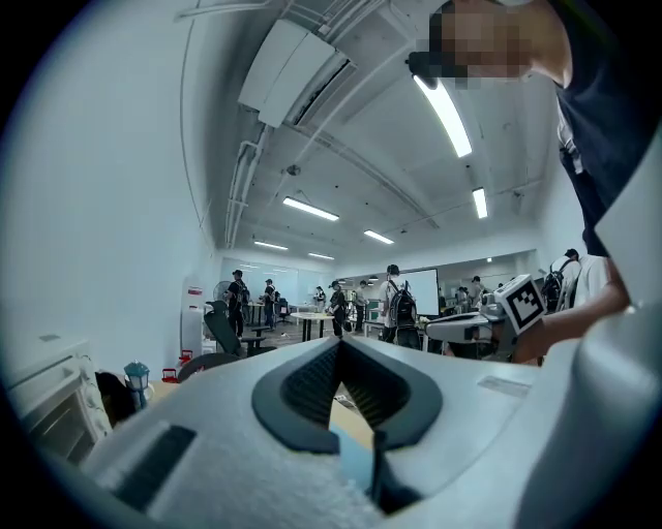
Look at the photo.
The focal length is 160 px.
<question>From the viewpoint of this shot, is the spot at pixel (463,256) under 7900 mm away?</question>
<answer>yes</answer>
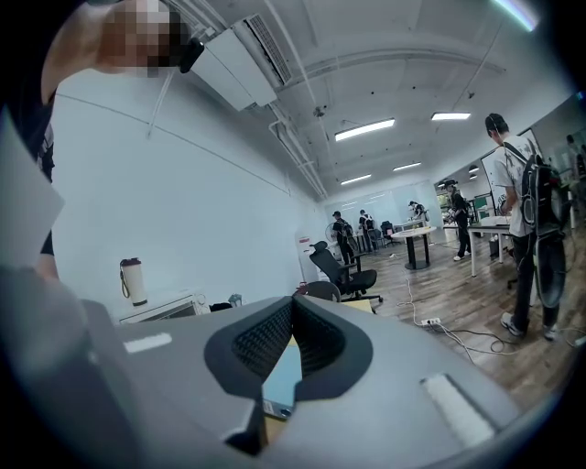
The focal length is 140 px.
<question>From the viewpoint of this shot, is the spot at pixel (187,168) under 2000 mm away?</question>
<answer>yes</answer>
